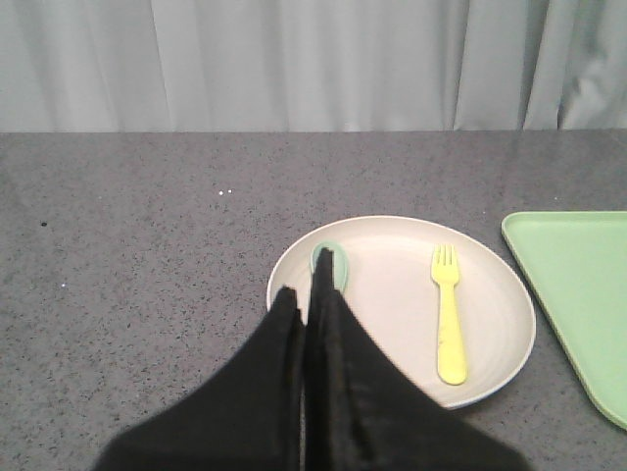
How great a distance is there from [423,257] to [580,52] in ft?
1.462

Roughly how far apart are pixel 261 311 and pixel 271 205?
0.575ft

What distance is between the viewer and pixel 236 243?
0.523 metres

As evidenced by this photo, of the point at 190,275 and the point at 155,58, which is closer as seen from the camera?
the point at 190,275

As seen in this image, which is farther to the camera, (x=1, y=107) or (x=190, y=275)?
(x=1, y=107)

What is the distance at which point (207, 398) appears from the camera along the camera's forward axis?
0.220 ft

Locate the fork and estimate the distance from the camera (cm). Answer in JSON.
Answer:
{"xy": [450, 314], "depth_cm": 41.9}

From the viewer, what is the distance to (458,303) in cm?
44.2

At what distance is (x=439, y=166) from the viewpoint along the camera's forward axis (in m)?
0.664

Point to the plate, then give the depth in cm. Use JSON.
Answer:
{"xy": [490, 339], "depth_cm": 40.7}

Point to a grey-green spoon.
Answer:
(339, 261)

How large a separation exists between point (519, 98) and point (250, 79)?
0.408 metres

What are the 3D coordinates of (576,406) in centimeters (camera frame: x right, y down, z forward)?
(19.5, 14.4, 36.1)

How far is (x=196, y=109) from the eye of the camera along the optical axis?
2.420 ft

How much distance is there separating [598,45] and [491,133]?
0.184 meters

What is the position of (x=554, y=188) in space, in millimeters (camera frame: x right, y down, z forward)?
(304, -31, 614)

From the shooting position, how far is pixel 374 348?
0.086m

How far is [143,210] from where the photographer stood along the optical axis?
1.893 ft

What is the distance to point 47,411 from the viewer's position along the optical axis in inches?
14.18

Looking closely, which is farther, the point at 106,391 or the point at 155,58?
the point at 155,58
